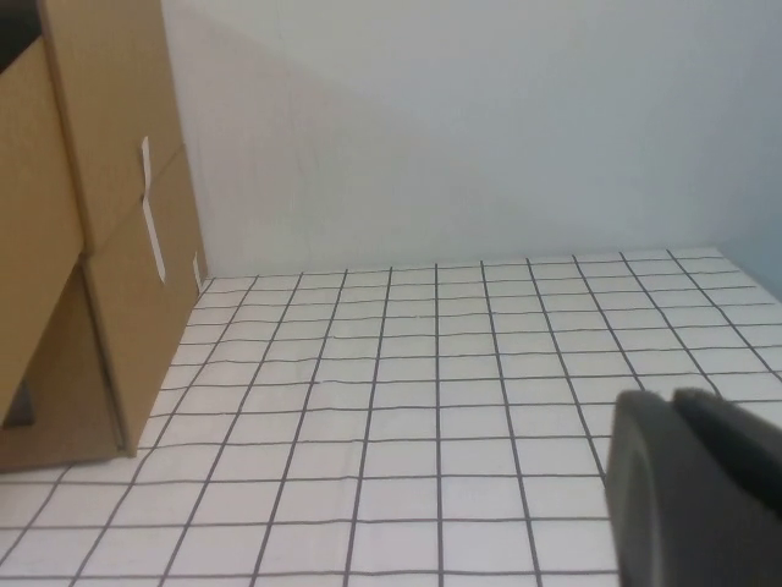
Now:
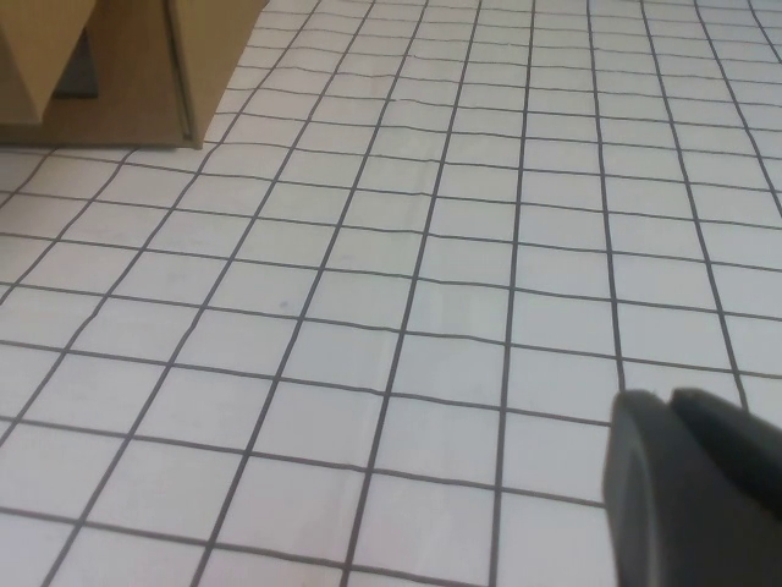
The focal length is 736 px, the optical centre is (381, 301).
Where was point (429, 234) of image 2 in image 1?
[358, 520]
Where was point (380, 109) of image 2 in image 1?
[305, 393]
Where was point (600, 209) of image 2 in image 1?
[514, 474]
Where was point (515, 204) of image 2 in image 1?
[436, 478]
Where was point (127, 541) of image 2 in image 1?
out of view
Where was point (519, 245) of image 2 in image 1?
[444, 521]
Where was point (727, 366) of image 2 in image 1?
out of view
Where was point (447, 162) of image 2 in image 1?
[370, 440]
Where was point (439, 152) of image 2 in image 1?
[362, 430]
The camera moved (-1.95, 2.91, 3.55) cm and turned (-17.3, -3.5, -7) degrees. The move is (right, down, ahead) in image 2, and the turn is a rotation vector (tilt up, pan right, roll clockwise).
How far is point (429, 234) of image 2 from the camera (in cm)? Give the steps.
Match in image 1: (358, 520)
Lens distortion: small
With the camera's turn undone = (358, 520) rotated by (17.3, 3.5, 7) degrees = (391, 291)
Parallax in y = 291 - 234 = 57 px
Pixels from centre = 291 - 301 = -10 px
Depth = (focal length * move down - pixels from centre * move ahead) / parallax = (736 * 2.91 - (-10) * 3.55) / 57 = (2141.76 - (-35.5)) / 57 = 2177.26 / 57 = 38.2 cm
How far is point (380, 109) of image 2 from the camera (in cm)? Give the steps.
Match in image 1: (305, 393)
Lens distortion: small
With the camera's turn undone = (305, 393) rotated by (17.3, 3.5, 7) degrees = (353, 162)
Parallax in y = 162 - 109 = 53 px
Pixels from centre = 162 - 301 = -139 px
Depth = (focal length * move down - pixels from centre * move ahead) / parallax = (736 * 2.91 - (-139) * 3.55) / 53 = (2141.76 - (-493.45)) / 53 = 2635.21 / 53 = 49.7 cm
